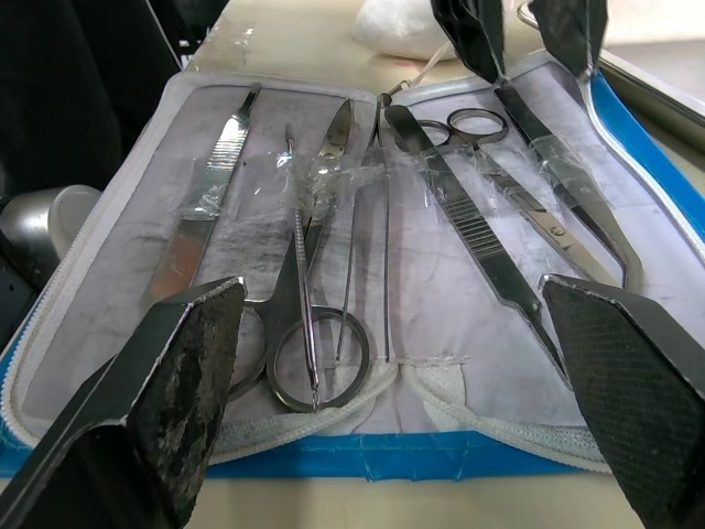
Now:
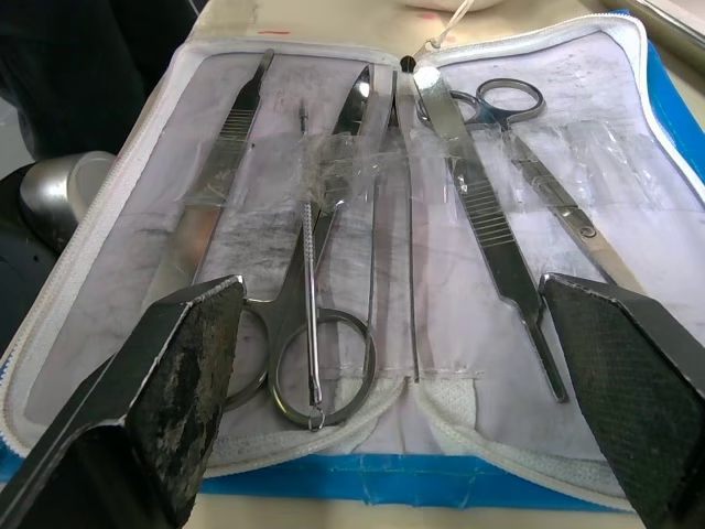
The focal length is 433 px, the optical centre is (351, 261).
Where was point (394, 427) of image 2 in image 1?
[391, 408]
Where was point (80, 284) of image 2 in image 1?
[78, 286]
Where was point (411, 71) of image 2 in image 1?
[387, 105]
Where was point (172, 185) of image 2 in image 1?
[167, 198]
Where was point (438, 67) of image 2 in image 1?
[412, 104]
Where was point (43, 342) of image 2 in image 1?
[40, 339]
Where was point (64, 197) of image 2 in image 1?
[44, 229]
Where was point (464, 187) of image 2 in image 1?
[443, 197]
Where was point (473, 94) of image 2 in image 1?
[444, 122]
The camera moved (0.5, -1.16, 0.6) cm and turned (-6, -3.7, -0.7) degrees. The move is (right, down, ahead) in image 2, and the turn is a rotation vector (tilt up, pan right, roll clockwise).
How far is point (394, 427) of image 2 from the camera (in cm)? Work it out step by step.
Match in image 1: (391, 408)
Lens distortion: small
Corrected for the turn = (391, 408) rotated by (6, 3.7, 0.7) degrees = (416, 361)
Disparity in y = 361 - 427 = -66 px
Pixels from centre = 361 - 261 = 100 px
Depth = (focal length * move down - pixels from centre * move ahead) / disparity = (433 * (-1.16) - 100 * 0.6) / (-66) = (-502.28 - 60) / (-66) = -562.28 / (-66) = 8.5 cm
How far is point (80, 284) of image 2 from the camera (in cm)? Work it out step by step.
Match in image 1: (78, 286)
Lens distortion: small
Corrected for the turn = (78, 286) rotated by (6, 3.7, 0.7) degrees = (116, 237)
Disparity in y = 237 - 284 = -47 px
Pixels from centre = 237 - 261 = -24 px
Depth = (focal length * move down - pixels from centre * move ahead) / disparity = (433 * (-1.16) - (-24) * 0.6) / (-47) = (-502.28 - (-14.4)) / (-47) = -487.88 / (-47) = 10.4 cm
